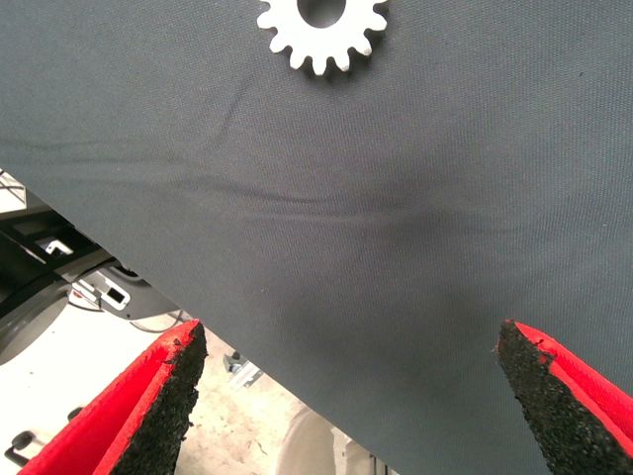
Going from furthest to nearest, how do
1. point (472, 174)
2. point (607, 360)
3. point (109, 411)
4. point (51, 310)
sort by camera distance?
point (51, 310) > point (607, 360) > point (472, 174) > point (109, 411)

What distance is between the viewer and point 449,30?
135 millimetres

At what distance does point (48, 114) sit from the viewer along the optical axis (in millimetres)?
164

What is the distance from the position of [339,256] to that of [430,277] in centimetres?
4.2

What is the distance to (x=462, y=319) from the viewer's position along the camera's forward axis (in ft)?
0.584

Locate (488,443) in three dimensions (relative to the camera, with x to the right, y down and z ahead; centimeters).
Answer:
(9.1, 10.8, 20.4)

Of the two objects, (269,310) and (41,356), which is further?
(41,356)

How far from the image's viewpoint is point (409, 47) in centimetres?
13.9

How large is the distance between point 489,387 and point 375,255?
92mm

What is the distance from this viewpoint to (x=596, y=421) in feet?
0.209

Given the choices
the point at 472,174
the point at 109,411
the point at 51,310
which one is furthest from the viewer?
the point at 51,310

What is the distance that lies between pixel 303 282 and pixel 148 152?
9.0 cm

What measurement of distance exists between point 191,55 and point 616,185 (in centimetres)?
17.5

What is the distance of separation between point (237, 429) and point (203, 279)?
152.1 centimetres

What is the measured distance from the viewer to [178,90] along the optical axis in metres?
0.154

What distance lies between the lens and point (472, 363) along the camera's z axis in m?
0.186

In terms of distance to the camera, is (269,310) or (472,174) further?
(269,310)

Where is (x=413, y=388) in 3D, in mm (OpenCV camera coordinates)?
(48, 74, 196)

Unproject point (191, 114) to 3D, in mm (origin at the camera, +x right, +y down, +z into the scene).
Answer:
(-53, -54, 157)

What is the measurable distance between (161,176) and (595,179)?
0.593 ft

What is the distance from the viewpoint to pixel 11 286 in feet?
1.301

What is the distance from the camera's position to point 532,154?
14.8 cm

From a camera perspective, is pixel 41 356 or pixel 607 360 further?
pixel 41 356
